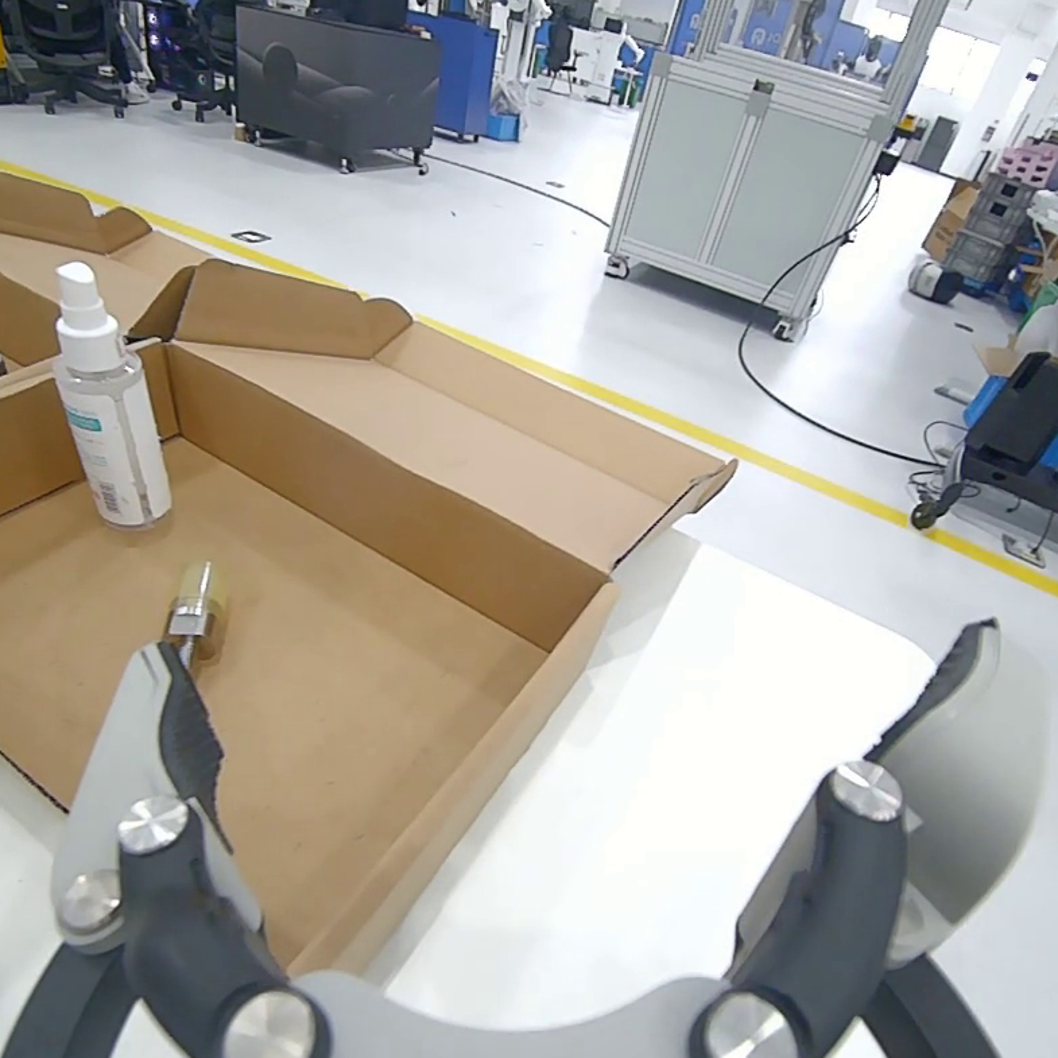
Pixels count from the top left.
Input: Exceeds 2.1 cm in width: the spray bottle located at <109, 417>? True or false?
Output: True.
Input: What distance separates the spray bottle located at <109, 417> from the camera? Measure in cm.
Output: 32.7 cm.
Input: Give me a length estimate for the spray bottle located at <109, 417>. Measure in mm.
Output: 141 mm.
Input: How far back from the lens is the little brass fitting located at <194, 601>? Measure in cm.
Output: 32.5 cm.
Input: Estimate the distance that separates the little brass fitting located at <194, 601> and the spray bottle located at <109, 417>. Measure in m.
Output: 0.106 m.
